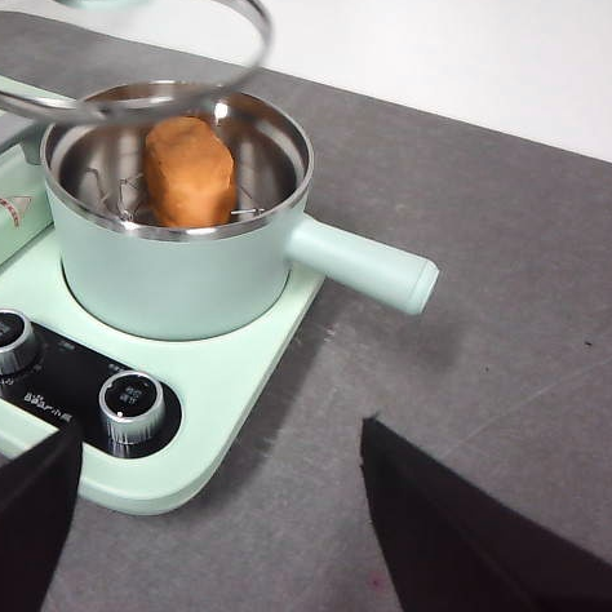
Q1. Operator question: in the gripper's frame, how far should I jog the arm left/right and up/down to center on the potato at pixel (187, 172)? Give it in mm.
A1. left by 19 mm, up by 20 mm

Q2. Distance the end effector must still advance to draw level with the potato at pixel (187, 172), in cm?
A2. 23.0 cm

